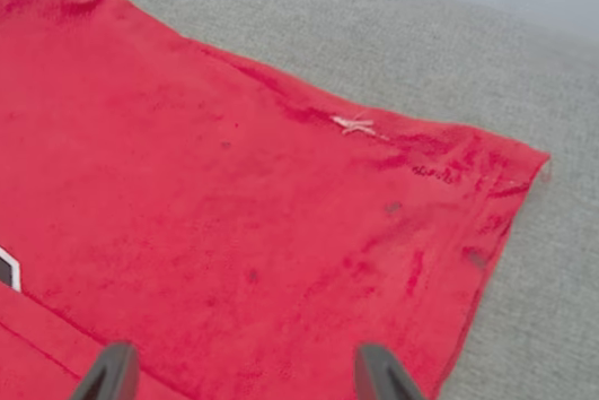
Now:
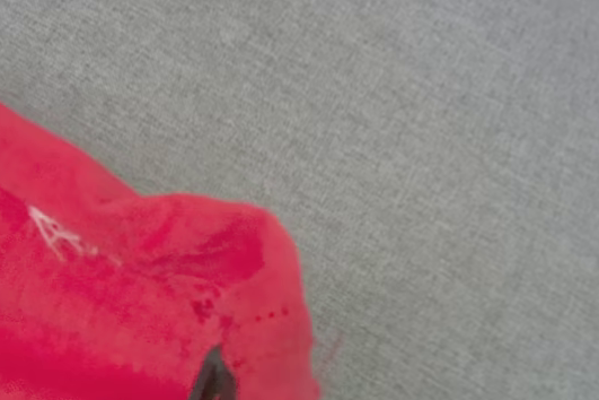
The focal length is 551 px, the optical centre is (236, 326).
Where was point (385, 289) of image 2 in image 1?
[519, 295]
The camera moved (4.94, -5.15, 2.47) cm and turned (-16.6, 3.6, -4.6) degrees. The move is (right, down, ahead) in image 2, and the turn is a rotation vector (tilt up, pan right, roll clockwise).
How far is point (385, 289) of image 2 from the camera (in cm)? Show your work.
Match in image 1: (519, 295)
Lens distortion: small
Without the rotation = (519, 295) rotated by (16.6, -3.6, 4.6) degrees = (498, 154)
Shift in y = 154 − 289 = -135 px
Pixels from centre = 154 − 326 = -172 px
Depth = (focal length × move down − pixels from centre × move ahead) ÷ shift = (551 × (-5.15) − (-172) × 2.47) ÷ (-135) = (-2837.65 − (-424.84)) ÷ (-135) = -2412.81 ÷ (-135) = 17.9 cm
